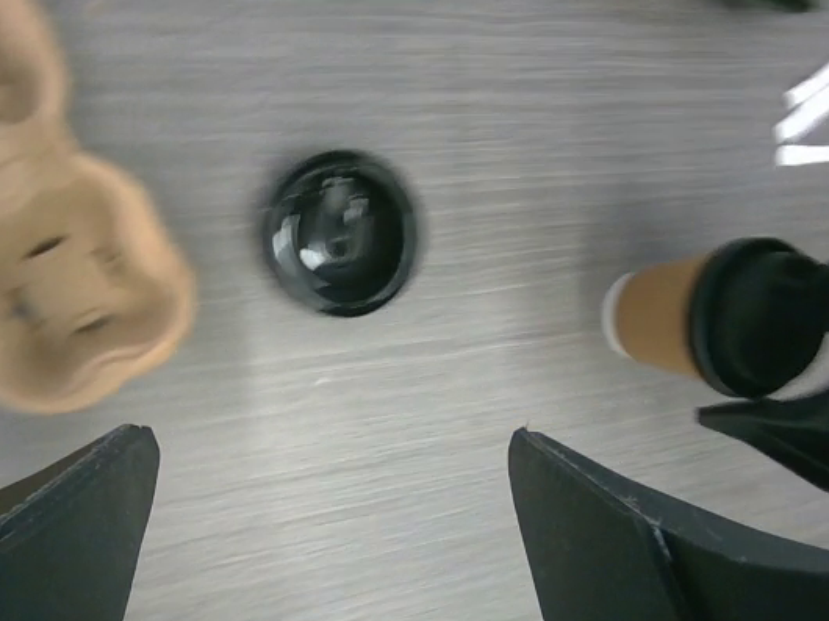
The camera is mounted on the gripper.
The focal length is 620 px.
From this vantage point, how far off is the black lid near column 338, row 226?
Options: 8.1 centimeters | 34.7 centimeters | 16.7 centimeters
34.7 centimeters
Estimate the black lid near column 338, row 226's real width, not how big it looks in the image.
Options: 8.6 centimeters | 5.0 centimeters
8.6 centimeters
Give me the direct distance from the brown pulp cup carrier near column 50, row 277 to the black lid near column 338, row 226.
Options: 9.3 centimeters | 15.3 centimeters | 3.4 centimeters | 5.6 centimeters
15.3 centimeters
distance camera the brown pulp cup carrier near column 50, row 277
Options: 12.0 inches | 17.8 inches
12.0 inches
